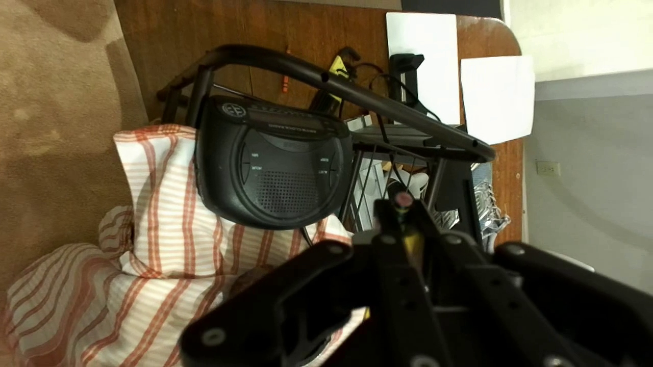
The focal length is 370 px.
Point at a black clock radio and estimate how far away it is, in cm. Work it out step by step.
Pixel: (273, 148)
Opposite edges: (195, 155), (349, 177)
Size in the image = √((349 − 195)² + (177 − 155)²) = 156 px
True size ≈ 13.6 cm
Distance = focal length × true size / size in the image = 370 × 13.6 / 156 = 32.3 cm
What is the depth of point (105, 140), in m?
0.550
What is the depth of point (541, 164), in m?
2.293
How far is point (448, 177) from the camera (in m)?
0.562
